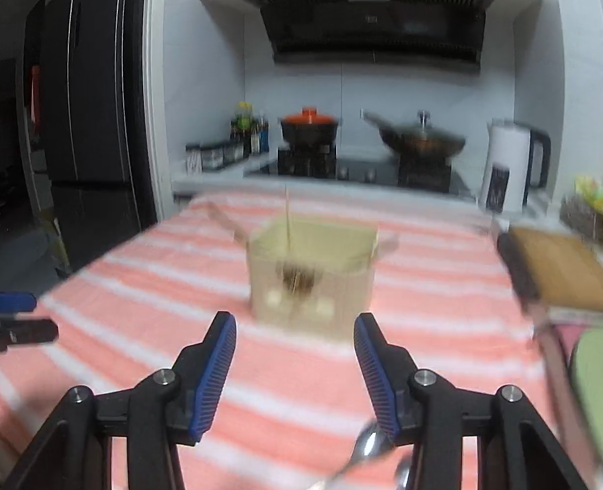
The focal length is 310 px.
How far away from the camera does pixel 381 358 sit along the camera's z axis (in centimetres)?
9.1

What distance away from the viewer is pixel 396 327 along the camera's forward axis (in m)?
0.418

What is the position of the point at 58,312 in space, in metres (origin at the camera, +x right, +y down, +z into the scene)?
(-0.435, 0.126, 0.409)

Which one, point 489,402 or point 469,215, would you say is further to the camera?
point 469,215

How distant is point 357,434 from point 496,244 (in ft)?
1.884

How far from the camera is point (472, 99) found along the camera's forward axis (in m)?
1.035

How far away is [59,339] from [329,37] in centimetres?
126.8

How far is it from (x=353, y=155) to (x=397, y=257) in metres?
0.821

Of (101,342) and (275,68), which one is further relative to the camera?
(275,68)

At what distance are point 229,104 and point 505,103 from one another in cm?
123.1

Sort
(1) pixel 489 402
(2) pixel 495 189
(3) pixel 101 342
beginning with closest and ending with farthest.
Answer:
(1) pixel 489 402, (3) pixel 101 342, (2) pixel 495 189

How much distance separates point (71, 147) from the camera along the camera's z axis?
1071 mm

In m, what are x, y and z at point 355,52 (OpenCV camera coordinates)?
(0.222, -0.776, 1.039)

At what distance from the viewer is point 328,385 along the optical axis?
1.087 ft

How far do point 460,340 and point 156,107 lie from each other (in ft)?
3.365

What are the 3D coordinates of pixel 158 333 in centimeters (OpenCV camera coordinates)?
(-20.9, 13.1, 40.0)

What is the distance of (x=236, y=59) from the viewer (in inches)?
47.65

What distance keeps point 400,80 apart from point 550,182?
0.744 meters

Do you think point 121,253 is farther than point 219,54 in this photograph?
No

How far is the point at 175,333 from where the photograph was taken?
0.404 meters

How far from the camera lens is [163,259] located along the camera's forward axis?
59.2 cm

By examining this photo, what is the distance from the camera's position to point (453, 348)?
1.205 ft

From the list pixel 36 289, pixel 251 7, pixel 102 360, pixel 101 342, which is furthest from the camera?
pixel 36 289
